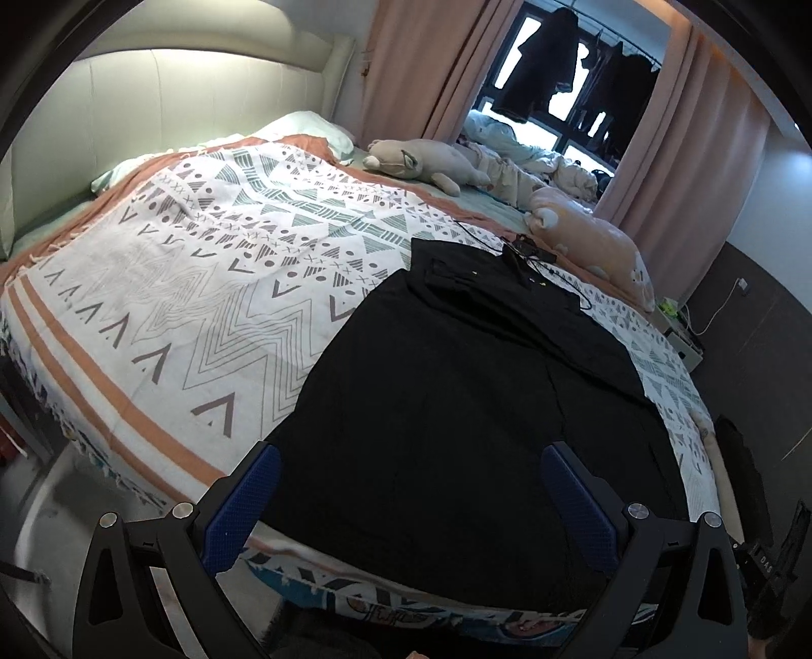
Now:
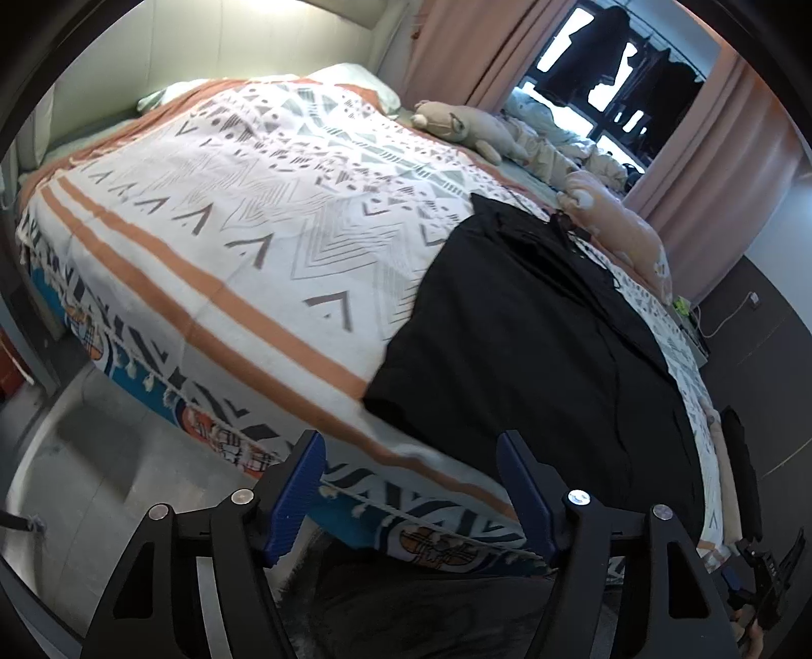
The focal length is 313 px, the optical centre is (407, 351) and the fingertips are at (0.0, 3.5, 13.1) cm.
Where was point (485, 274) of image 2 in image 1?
[393, 344]
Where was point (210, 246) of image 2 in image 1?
[122, 361]
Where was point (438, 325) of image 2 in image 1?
[313, 422]
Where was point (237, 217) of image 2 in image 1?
[146, 327]
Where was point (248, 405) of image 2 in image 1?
[162, 499]
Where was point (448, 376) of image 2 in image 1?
[315, 477]
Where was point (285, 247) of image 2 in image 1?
[181, 355]
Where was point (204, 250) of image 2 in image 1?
[118, 366]
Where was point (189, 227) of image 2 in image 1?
[111, 340]
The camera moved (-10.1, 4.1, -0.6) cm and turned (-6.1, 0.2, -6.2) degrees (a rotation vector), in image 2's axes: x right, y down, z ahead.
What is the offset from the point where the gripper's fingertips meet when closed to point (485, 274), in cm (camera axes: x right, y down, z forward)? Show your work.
Same point in image 1: (393, 344)
Lens distortion: small
Corrected for the turn = (393, 344) rotated by (6.1, -0.2, 6.2) degrees = (394, 309)
Parallax in x = 394 - 485 = -91 px
Pixels from centre = 394 - 407 = -13 px
Depth = (focal length × move right - pixels from centre × move ahead) / parallax = (313 × (-10.1) - (-13) × (-0.6)) / (-91) = (-3161.3 - 7.8) / (-91) = -3169.1 / (-91) = 34.8 cm
Right of the camera ≈ 9.1 cm
Down from the camera ≈ -9.0 cm
From the fingertips = (right, down, depth) - fingertips = (9.1, -9.0, 34.8) - (0.0, 3.5, 13.1) = (9.1, -12.5, 21.7) cm
Between the fingers? no
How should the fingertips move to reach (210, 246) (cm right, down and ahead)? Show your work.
Same point in image 1: (122, 361)
Lens distortion: too large to triangulate
Depth ≈ 19.3 cm
Right of the camera ≈ -15.0 cm
Down from the camera ≈ -8.0 cm
From the fingertips = (right, down, depth) - fingertips = (-15.0, -8.0, 19.3) - (0.0, 3.5, 13.1) = (-15.0, -11.5, 6.2) cm
Between the fingers? no
